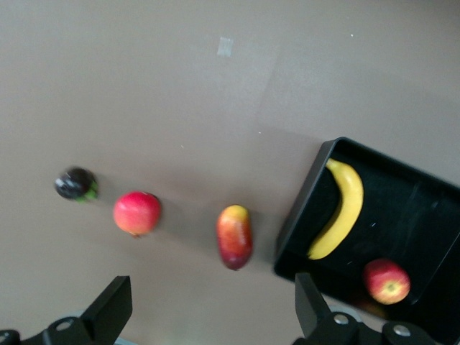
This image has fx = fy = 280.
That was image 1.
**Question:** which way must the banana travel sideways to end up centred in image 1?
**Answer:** left

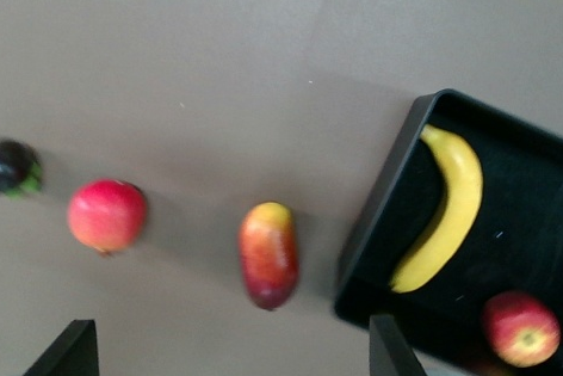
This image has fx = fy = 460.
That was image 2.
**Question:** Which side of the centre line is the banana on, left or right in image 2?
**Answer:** right

